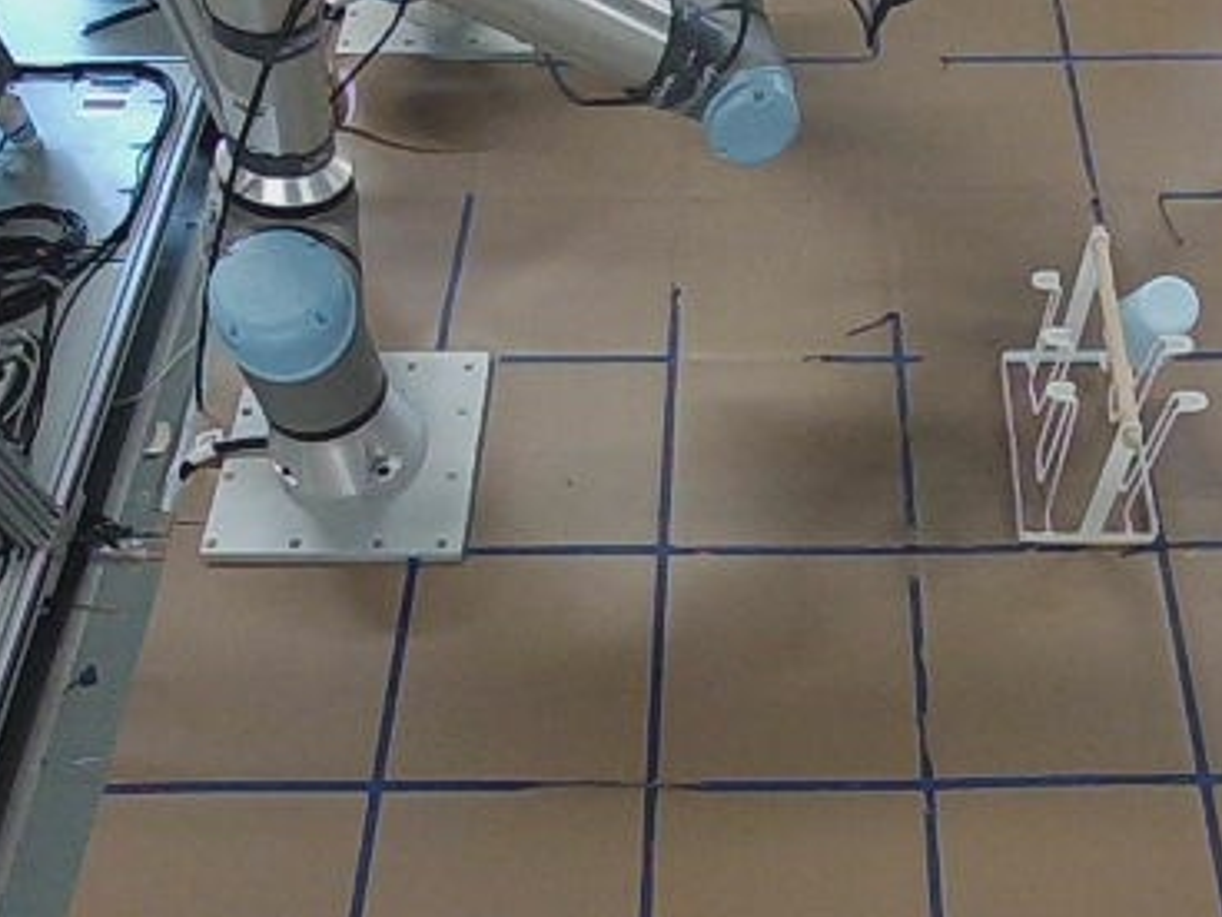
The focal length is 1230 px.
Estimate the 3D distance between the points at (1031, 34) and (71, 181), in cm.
190.3
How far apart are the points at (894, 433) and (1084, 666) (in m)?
0.31
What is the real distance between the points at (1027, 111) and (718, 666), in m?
0.83
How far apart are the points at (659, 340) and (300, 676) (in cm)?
50.3
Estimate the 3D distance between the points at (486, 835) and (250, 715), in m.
0.25
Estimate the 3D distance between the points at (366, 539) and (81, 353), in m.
1.35
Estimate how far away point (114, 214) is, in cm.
231.9
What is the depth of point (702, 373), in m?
1.29
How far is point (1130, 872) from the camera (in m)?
1.02
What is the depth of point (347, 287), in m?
1.05
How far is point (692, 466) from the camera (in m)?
1.23
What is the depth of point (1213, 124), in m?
1.47
